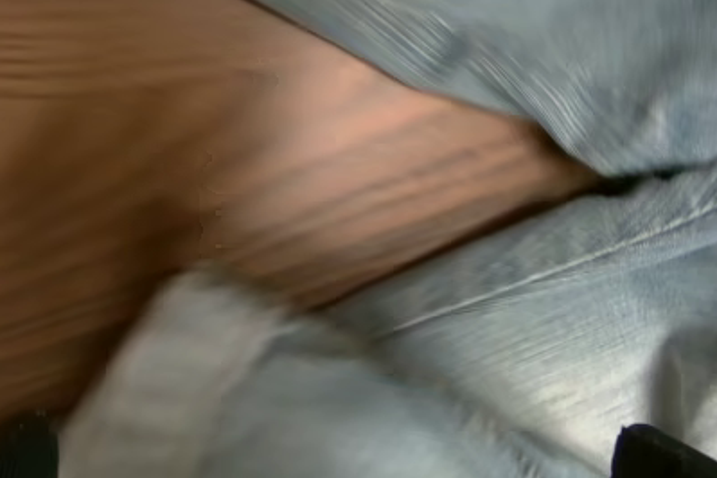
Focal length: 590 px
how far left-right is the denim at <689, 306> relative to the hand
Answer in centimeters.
Right by 13.7 cm
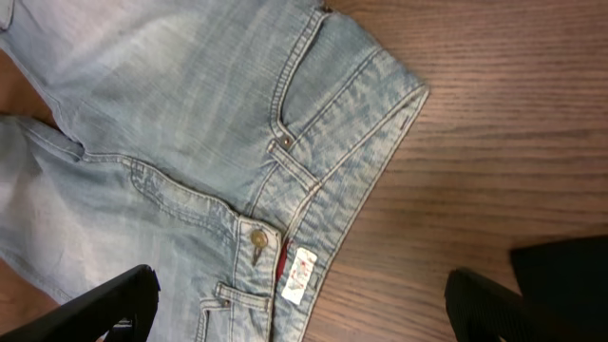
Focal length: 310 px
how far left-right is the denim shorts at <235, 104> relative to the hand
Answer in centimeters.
Left by 6.2 cm
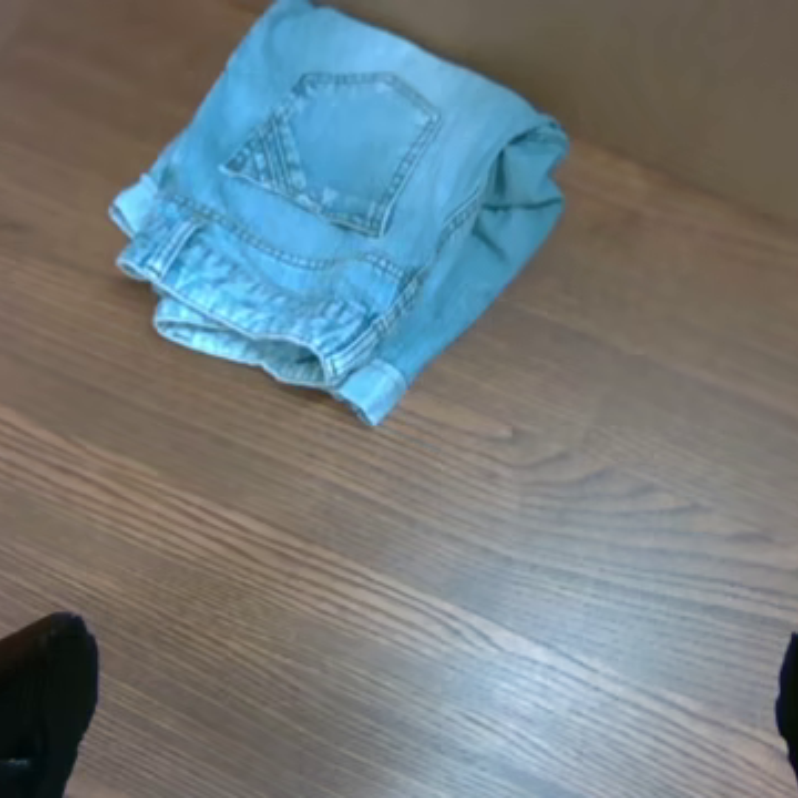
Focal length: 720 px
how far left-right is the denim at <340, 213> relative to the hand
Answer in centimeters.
Left by 7.0 cm
